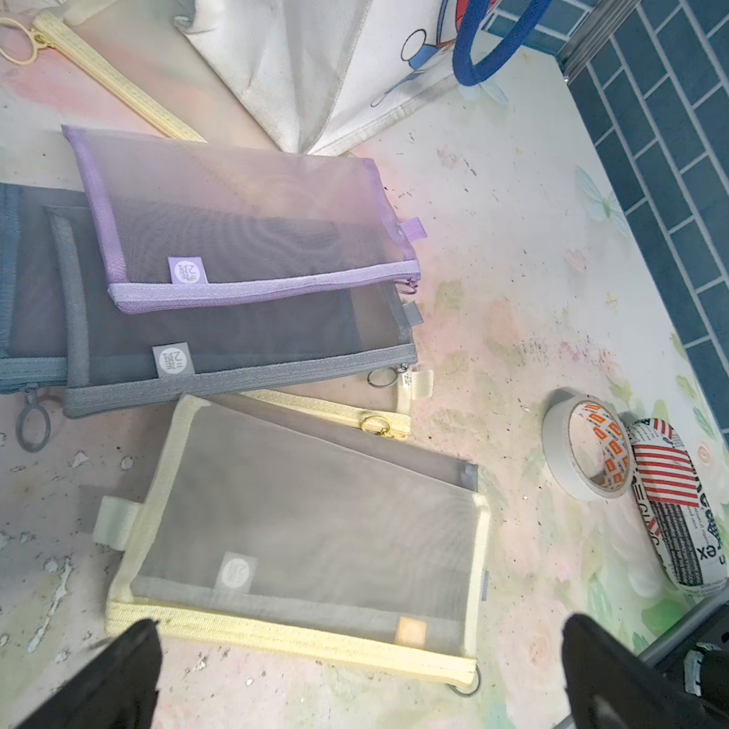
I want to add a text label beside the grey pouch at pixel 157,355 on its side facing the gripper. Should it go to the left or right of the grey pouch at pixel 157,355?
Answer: right
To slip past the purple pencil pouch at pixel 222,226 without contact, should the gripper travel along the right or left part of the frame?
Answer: right
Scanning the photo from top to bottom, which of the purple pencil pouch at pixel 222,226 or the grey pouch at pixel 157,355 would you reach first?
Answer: the purple pencil pouch
